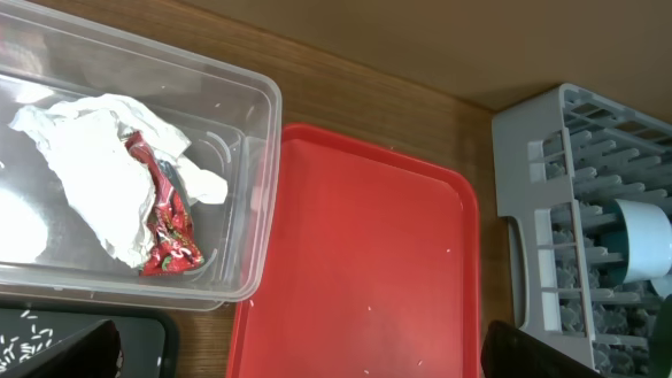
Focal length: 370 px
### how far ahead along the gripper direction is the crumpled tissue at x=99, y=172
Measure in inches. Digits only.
8.2

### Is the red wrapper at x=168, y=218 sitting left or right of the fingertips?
left

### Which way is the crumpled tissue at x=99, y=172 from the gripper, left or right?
left

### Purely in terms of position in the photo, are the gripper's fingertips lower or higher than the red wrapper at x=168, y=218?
lower

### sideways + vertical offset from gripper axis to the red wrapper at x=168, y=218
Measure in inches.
left: 4.7; down: 3.2

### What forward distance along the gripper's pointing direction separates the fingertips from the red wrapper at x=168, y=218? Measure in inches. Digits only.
8.6

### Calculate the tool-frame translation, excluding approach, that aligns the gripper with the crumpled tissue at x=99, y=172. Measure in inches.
left: 6.5; down: 1.3

